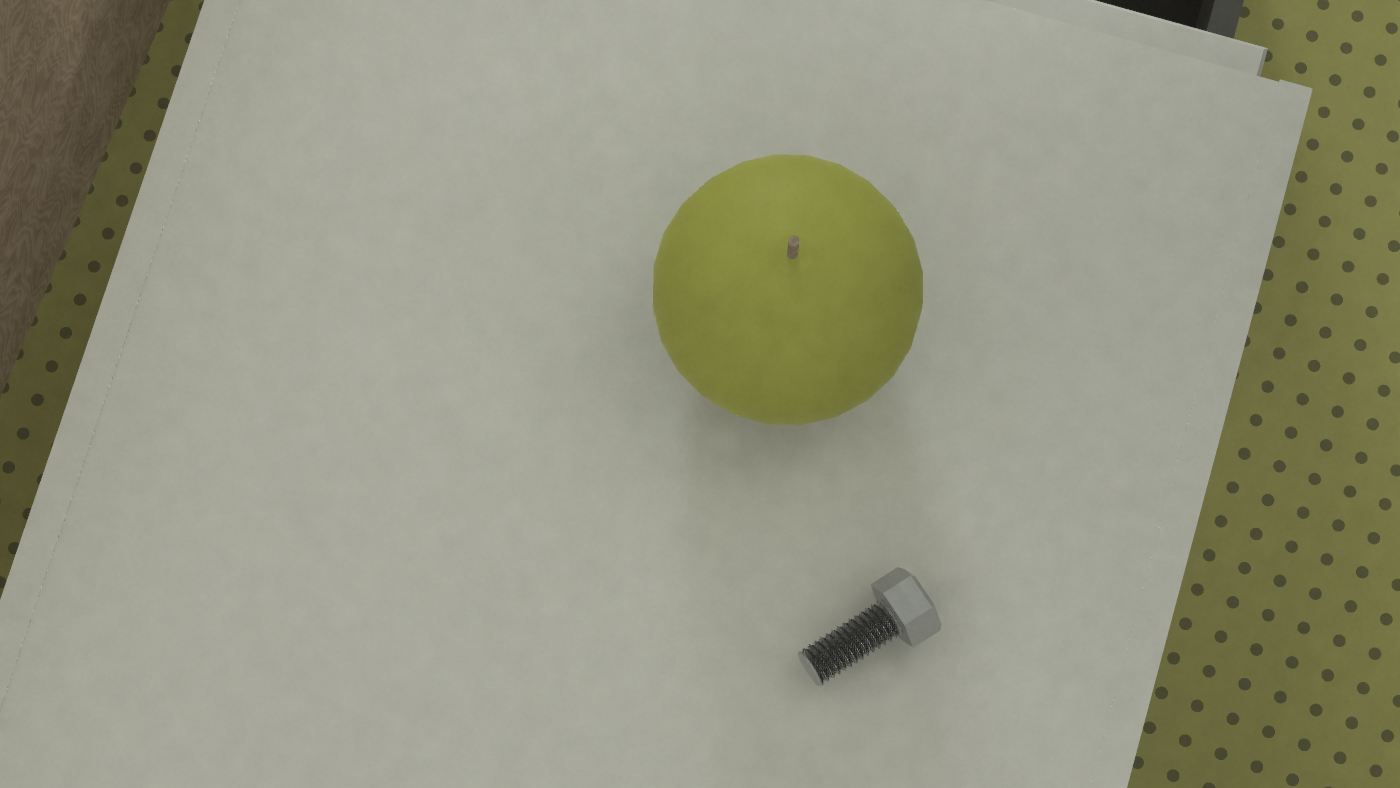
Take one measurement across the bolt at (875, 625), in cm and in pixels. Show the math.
Actual size ~ 3.3 cm
Edges: (806, 671), (926, 593)
Size in pixels = sqrt((926 - 806)**2 + (671 - 593)**2) = 143 px
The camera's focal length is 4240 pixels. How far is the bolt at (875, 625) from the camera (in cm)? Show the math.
Depth = focal length * actual size / size in pixels = 4240 * 3.3 / 143 = 97.8 cm
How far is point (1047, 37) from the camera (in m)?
1.036
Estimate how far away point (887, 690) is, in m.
0.994
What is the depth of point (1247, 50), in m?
1.047
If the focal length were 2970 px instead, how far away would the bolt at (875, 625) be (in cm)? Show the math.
Depth = focal length * actual size / size in pixels = 2970 * 3.3 / 143 = 68.5 cm
